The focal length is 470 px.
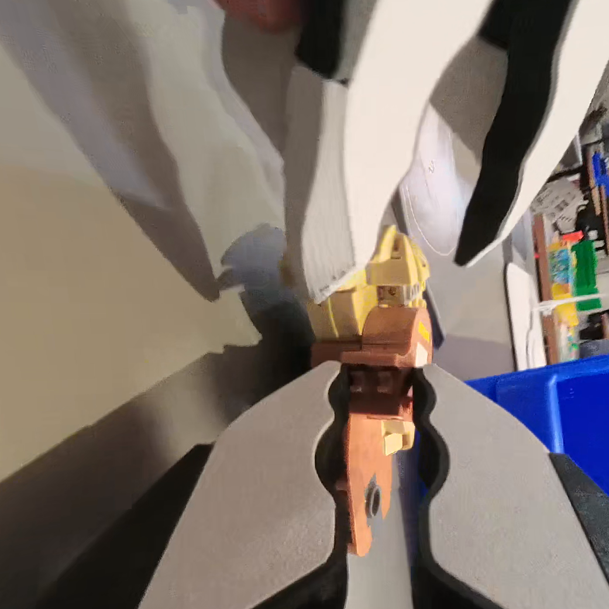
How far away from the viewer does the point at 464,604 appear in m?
0.058

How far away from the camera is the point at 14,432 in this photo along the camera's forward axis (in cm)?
10.3

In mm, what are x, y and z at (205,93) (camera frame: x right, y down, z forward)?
(-28, -63, 173)

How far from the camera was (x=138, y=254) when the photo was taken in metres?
0.137

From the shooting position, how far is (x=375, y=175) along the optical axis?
108mm

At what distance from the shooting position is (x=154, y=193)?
5.78 inches

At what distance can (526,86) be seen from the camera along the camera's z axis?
132 millimetres

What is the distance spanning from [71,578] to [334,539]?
0.038 metres

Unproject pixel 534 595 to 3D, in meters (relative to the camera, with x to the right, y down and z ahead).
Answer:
(0.033, 0.041, 0.056)

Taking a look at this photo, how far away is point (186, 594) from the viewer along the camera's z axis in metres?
0.063

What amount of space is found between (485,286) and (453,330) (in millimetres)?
104

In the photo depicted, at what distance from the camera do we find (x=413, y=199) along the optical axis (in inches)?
11.39

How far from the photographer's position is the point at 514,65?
0.133 metres

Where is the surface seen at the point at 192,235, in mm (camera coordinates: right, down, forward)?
(-31, -18, 154)

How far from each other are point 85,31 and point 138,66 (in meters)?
0.014
